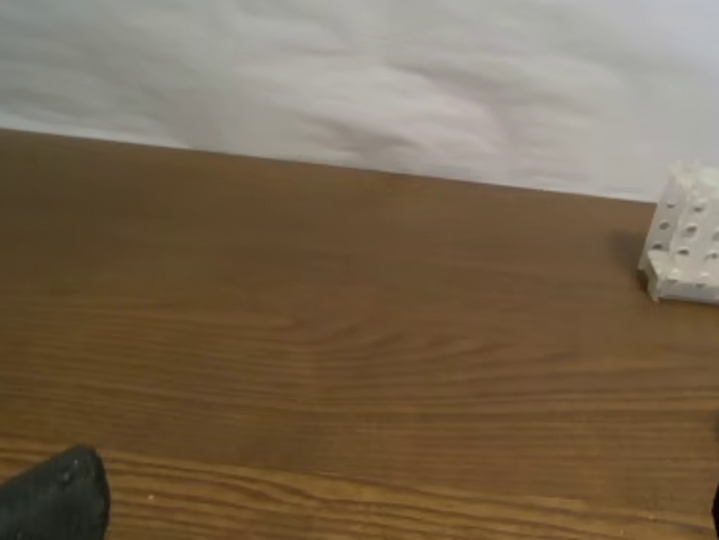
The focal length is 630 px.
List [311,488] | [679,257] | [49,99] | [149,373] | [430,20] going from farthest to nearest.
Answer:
[49,99]
[430,20]
[679,257]
[149,373]
[311,488]

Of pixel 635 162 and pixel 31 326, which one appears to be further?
pixel 635 162

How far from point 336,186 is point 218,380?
0.280 metres

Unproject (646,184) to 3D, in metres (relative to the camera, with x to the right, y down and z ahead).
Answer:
(0.289, -0.086, 0.605)

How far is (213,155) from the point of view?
0.650 m

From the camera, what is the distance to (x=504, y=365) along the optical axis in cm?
38.9

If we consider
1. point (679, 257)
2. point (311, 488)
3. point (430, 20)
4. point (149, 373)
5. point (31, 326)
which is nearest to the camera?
point (311, 488)

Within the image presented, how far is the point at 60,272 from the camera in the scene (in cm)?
45.4

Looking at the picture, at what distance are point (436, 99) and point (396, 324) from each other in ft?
0.885

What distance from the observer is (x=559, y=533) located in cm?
28.9

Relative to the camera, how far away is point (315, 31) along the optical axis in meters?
0.576

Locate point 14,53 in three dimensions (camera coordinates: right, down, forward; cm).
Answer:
(-33.8, -21.3, 63.2)

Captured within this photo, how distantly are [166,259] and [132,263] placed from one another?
2.4 cm

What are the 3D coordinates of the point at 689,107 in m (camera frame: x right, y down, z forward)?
(0.311, -0.153, 0.561)

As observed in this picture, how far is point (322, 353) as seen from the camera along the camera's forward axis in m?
0.391

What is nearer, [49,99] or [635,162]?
[635,162]

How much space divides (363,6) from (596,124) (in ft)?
0.807

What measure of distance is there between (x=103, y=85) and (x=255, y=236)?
0.862 feet

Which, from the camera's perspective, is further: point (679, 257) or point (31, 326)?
point (679, 257)

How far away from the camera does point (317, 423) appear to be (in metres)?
0.343

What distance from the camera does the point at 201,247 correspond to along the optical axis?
49.2 centimetres

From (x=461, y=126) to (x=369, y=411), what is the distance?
34.8cm

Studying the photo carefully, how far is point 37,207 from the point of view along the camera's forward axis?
53.3 centimetres
